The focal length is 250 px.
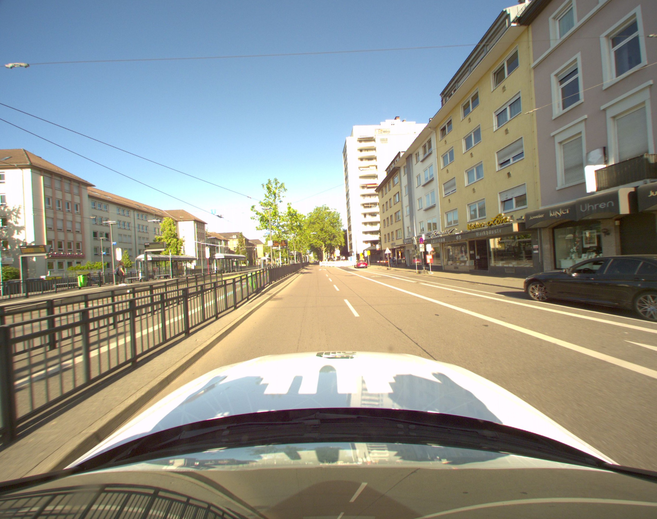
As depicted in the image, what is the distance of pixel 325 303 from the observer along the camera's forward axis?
28.7 feet

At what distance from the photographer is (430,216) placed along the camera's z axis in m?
26.9

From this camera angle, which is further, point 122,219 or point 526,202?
point 122,219

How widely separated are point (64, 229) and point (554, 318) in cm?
5959

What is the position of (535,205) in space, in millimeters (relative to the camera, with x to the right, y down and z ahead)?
(11631, -2988, 14149)

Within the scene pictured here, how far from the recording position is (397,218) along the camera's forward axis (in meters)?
37.9

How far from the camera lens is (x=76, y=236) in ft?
137

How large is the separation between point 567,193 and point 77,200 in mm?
63512

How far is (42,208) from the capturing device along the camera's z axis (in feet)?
120

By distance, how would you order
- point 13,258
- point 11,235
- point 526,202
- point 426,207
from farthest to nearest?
point 11,235 > point 13,258 > point 426,207 > point 526,202

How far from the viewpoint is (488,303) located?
7.94m

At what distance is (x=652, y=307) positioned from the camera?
5.35 metres

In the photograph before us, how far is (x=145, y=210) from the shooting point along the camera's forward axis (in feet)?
228

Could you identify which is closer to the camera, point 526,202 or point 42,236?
point 526,202

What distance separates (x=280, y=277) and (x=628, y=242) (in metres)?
17.4

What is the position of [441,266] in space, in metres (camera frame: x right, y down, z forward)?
(11.19, 0.90, 25.28)

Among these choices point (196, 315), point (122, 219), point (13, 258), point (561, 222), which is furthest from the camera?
point (122, 219)

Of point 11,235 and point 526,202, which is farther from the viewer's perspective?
point 11,235

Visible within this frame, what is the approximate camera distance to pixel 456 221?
74.3 feet

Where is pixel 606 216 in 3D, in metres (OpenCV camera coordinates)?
(11.83, -1.80, 10.65)

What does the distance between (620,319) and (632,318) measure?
0.41 m

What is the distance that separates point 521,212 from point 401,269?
1677cm

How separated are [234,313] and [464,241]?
20.1 metres
